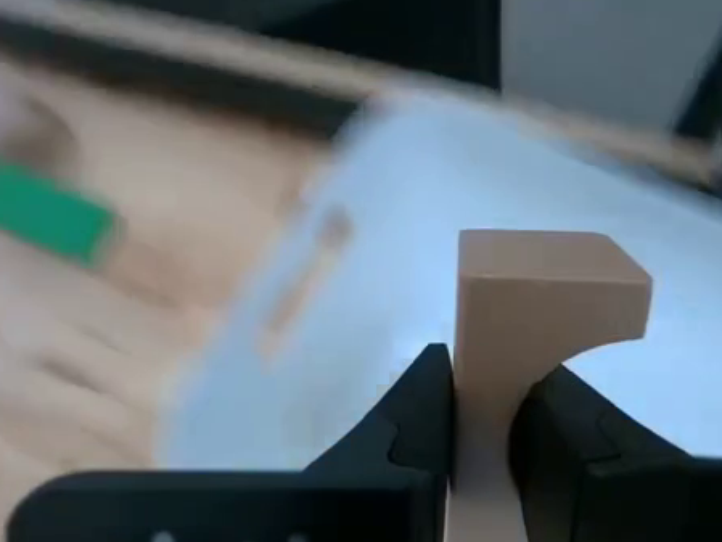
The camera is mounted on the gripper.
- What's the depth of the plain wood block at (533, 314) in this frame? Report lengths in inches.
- Around 3.0 inches.
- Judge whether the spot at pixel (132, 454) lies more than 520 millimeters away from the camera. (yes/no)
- No.
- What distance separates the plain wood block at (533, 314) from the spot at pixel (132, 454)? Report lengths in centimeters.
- Around 21.5 centimeters.
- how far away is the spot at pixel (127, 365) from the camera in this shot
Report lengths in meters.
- Around 0.250 meters.
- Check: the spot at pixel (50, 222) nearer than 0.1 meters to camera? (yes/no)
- No.
